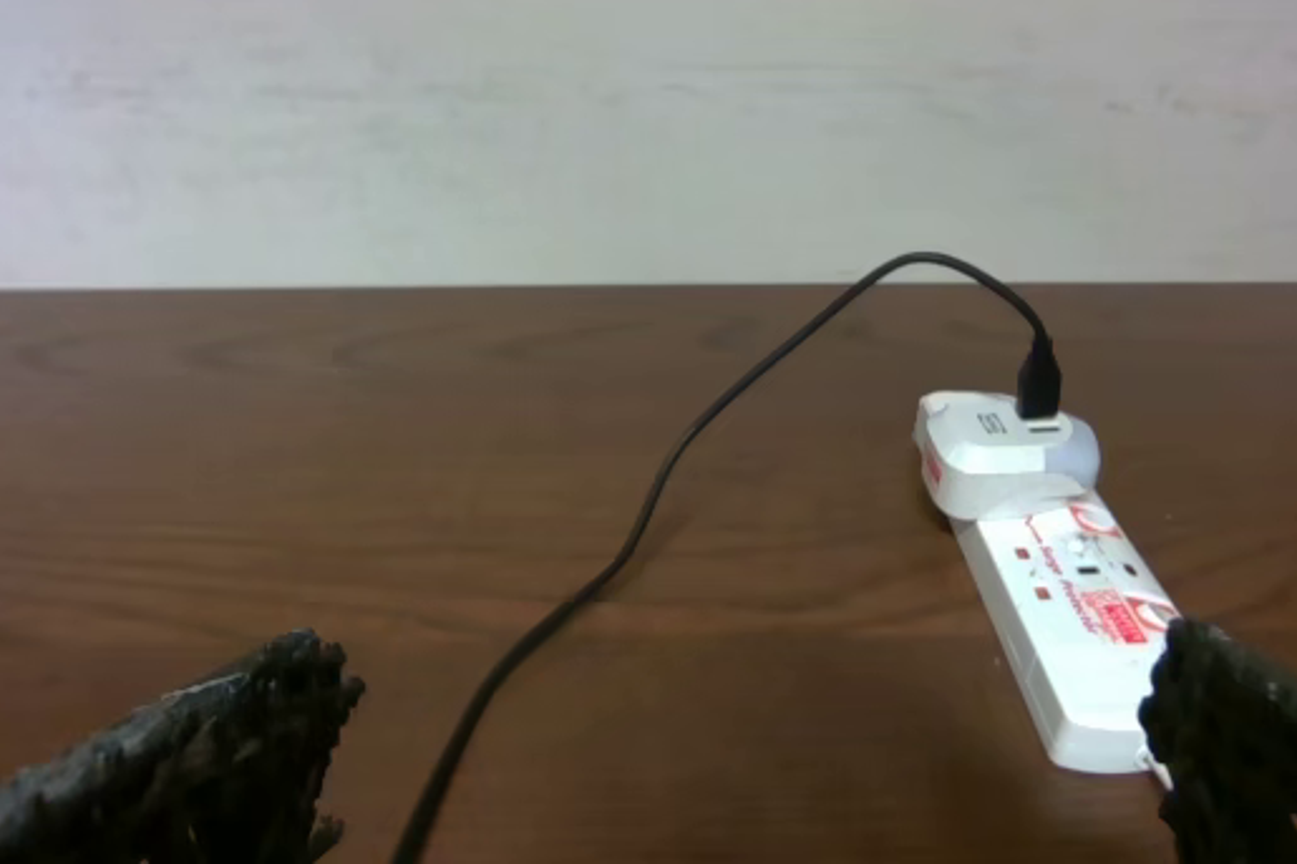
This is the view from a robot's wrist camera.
(1) Zoomed in at the top of this image and scrolling down, which of the socket or the charger comes into view first?
Solution: The charger
(2) To push the socket off the farther of the photo's left and right edges, which side of it do I poke, left or right?
Solution: Right
(3) To set a sponge in the same half of the image as the charger, should the robot put it in the right or left half?
Solution: Right
(4) Moving your eyes downward from the top of the picture, which do you hit first: the charger or the socket?
Solution: The charger
